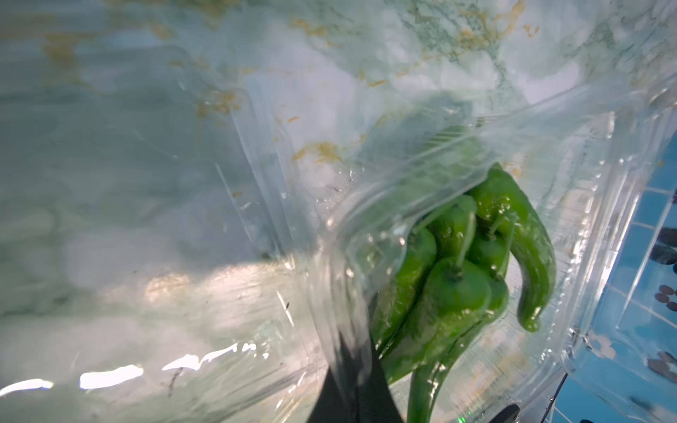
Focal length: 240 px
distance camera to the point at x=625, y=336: 16.5 in
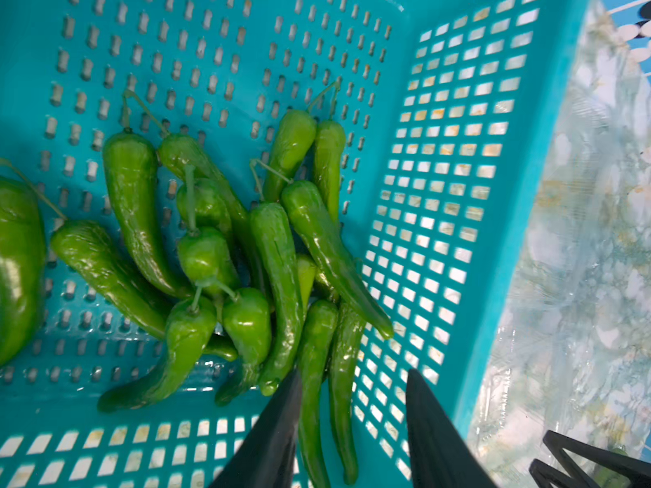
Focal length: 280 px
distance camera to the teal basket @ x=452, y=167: 6.4 in
